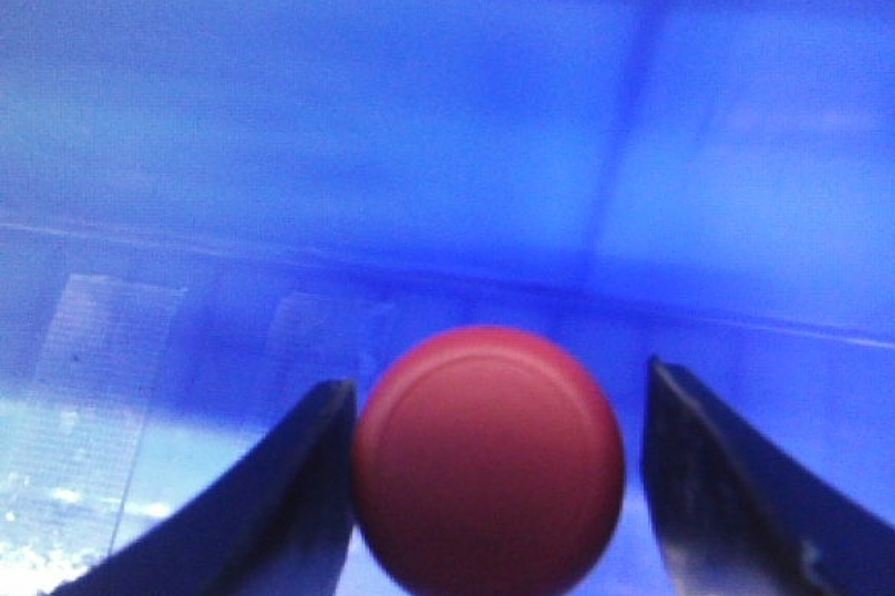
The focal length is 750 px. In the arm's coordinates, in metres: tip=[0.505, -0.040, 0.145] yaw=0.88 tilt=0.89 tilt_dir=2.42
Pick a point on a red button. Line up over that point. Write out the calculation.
Red button: at (488, 461)
Spot straight below the gripper: (505, 430)
Offset right in the picture ≈ -0.003 m
Offset up in the picture ≈ -0.008 m
Picture right, in the arm's axes = (cos(yaw), sin(yaw)) = (cos(0.88), sin(0.88)) = (0.637, 0.771)
Picture up, in the arm's axes = (-sin(yaw), cos(yaw)) = (-0.771, 0.637)
Move = offset right × picture right + offset up × picture up = -0.003 × (0.637, 0.771) + (-0.008) × (-0.771, 0.637) = (0.004, -0.007) m
Goal = tip + move = (0.505, -0.040) + (0.004, -0.007) = (0.509, -0.047) m
Length of the move = √(0.004² + (-0.007)²) = 0.008 m
Lined up before moving (within 0.02 m)? 0.008 < 0.02, so yes
